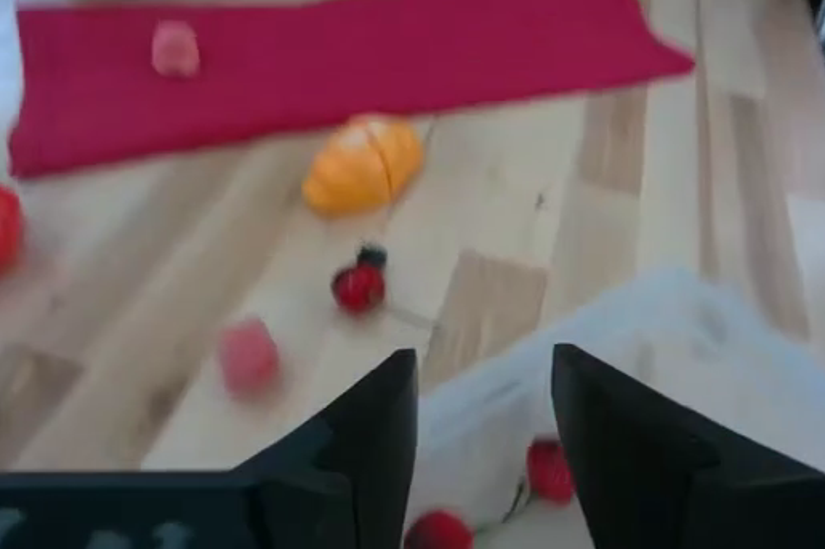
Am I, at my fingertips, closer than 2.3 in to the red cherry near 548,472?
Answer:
no
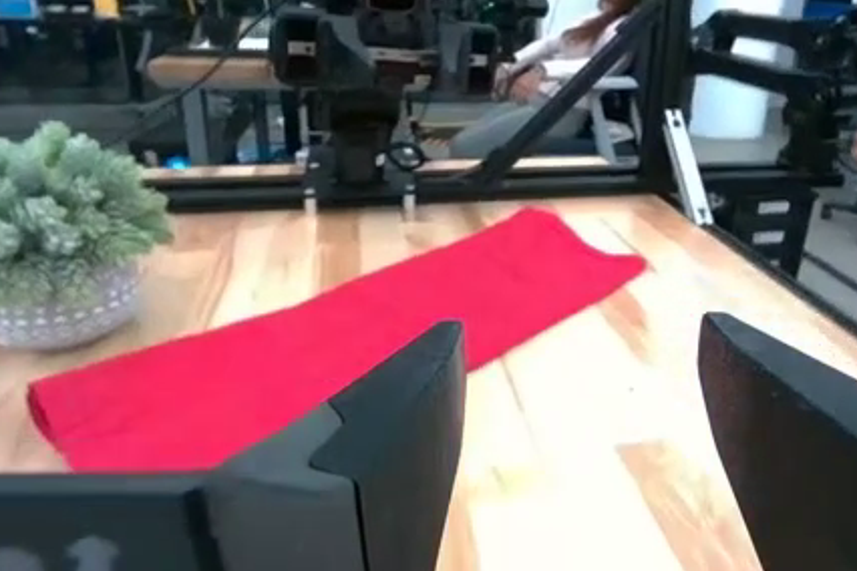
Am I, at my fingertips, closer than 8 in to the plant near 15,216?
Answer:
no
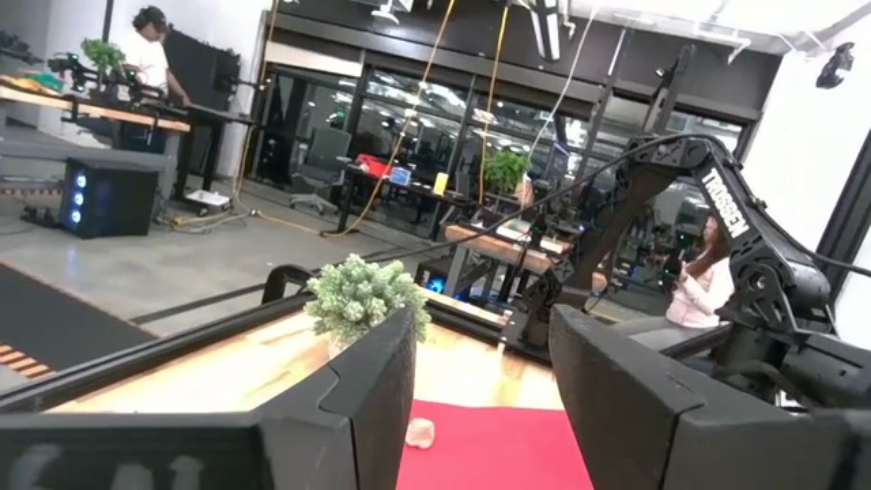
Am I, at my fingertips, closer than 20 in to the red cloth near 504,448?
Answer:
yes
